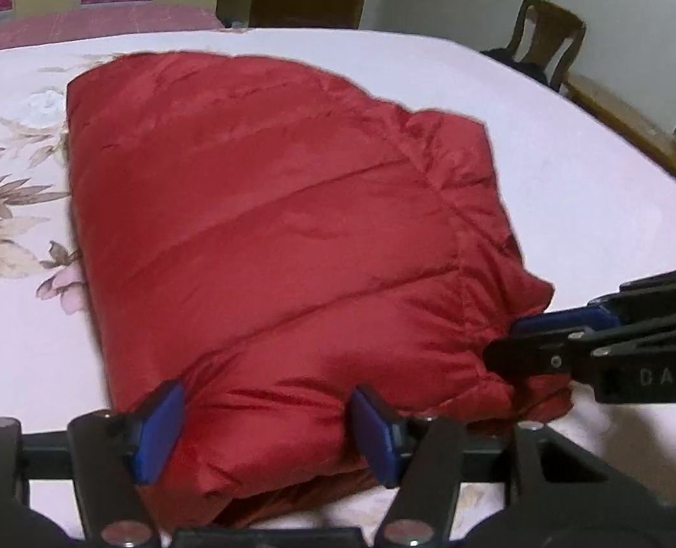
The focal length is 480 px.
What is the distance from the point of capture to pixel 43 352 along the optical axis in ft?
0.661

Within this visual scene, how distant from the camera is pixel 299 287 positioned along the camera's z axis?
0.159 meters

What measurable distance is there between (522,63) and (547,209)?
2.078 meters

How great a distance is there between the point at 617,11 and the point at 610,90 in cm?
38.4

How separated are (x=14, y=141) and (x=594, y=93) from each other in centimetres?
206.8

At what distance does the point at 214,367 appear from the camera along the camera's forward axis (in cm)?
14.1

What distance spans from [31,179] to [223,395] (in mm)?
291

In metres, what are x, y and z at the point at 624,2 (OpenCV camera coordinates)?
(1.332, -1.203, 1.650)

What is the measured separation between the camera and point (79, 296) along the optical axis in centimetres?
23.8

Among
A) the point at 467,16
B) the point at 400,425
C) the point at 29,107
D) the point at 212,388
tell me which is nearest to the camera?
the point at 400,425

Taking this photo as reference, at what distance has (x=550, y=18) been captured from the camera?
6.527 feet

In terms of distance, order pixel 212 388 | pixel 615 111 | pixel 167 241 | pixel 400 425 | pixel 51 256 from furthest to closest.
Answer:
pixel 615 111 > pixel 51 256 > pixel 167 241 > pixel 212 388 > pixel 400 425

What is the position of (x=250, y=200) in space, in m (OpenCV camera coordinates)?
(-0.034, -0.029, 0.186)

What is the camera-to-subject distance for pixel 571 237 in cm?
38.9

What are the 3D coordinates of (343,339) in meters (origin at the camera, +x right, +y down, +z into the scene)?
(0.002, 0.020, 0.151)

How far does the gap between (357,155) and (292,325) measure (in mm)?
97

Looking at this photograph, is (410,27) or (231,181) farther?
(410,27)

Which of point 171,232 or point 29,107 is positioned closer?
point 171,232

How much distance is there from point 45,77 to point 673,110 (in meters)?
2.152

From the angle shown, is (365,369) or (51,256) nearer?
(365,369)

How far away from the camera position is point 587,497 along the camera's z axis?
2.75 inches

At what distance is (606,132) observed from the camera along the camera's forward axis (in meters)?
0.723

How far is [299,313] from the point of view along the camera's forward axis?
15.3 centimetres
